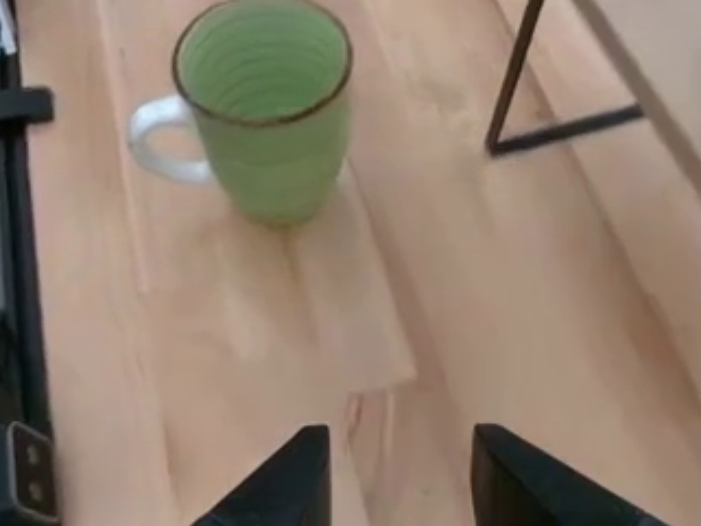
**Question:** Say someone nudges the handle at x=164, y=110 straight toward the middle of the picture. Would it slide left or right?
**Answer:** right

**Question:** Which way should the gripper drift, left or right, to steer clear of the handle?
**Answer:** right

